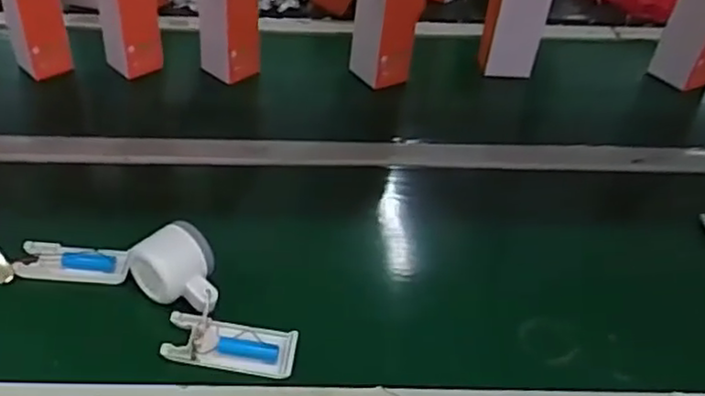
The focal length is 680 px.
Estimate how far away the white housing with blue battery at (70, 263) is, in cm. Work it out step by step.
Edge pixels: (12, 263), (128, 273)
Real size: about 10.7 cm
Size in pixels = sqrt((128 - 12)^2 + (273 - 263)^2) = 116 px
Depth = focal length * real size / size in pixels = 680 * 10.7 / 116 = 62.7 cm
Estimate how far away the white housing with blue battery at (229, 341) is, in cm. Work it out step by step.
Edge pixels: (163, 344), (293, 365)
Real size: about 10.7 cm
Size in pixels = sqrt((293 - 163)^2 + (365 - 344)^2) = 132 px
Depth = focal length * real size / size in pixels = 680 * 10.7 / 132 = 55.1 cm
